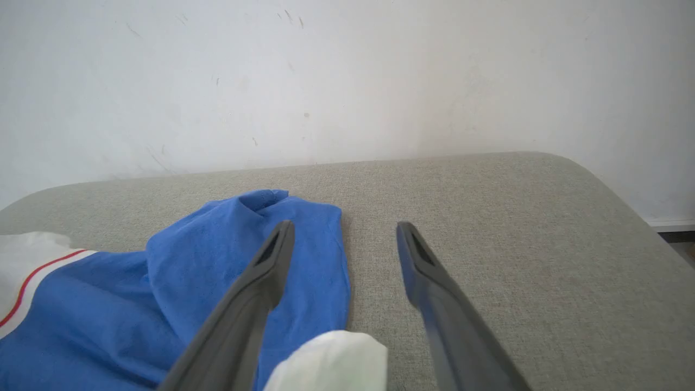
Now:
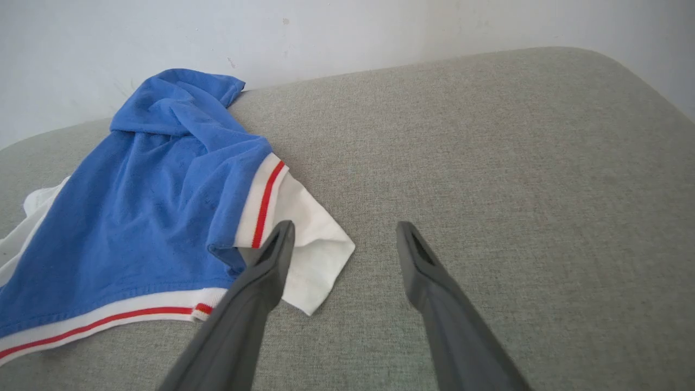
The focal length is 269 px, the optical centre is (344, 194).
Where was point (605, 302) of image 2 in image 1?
out of view
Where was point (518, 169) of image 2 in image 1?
[498, 267]
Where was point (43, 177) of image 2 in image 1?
[74, 233]
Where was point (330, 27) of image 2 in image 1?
[343, 122]
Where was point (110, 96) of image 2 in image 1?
[140, 158]
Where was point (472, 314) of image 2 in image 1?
on the gripper
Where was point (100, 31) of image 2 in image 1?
[145, 106]
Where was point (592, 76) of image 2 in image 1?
[562, 183]
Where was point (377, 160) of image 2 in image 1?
[379, 249]
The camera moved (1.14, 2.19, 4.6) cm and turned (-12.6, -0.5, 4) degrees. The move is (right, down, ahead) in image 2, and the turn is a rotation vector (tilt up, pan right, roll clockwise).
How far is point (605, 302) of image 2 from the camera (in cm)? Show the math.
Match in image 1: out of view, so can't triangulate
Depth by eye ~ 14.2 cm
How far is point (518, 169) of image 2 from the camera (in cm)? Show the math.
Match in image 1: (498, 267)
Lens distortion: small
Corrected for the turn = (498, 267) rotated by (12.6, 0.5, -4) degrees = (499, 196)
Shift in y = 196 - 169 = 27 px
Pixels from centre = 196 - 194 = 2 px
Depth = (focal length * move down - pixels from centre * move ahead) / shift = (269 * 2.19 - 2 * 4.6) / 27 = (589.11 - 9.2) / 27 = 579.91 / 27 = 21.5 cm
